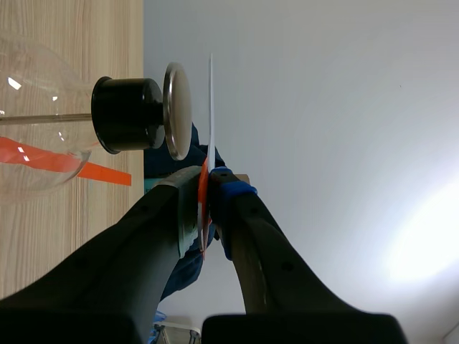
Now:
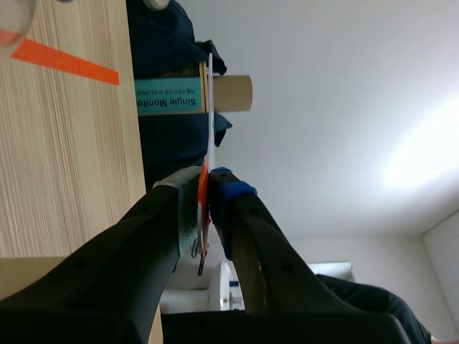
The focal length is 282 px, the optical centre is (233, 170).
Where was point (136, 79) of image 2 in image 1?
[145, 178]
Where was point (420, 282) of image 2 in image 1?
out of view
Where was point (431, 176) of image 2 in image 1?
[436, 268]
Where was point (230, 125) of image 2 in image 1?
hidden
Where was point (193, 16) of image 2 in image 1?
[198, 122]
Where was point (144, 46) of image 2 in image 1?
[155, 151]
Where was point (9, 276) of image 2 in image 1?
out of view
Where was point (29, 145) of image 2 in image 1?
[51, 243]
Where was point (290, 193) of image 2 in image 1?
hidden
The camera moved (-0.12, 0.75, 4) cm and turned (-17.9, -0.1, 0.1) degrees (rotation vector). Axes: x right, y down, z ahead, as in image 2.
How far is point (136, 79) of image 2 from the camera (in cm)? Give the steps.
Same point in image 1: (145, 178)
Lens distortion: small
Without the rotation = (145, 178) rotated by (17.9, 0.1, -0.1) degrees = (142, 88)
Shift in y = 88 - 79 = 9 px, too small to triangulate
Depth by eye ~ 52.5 cm
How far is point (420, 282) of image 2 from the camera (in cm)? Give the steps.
Same point in image 1: out of view, so can't triangulate
Depth by eye ~ 205.1 cm
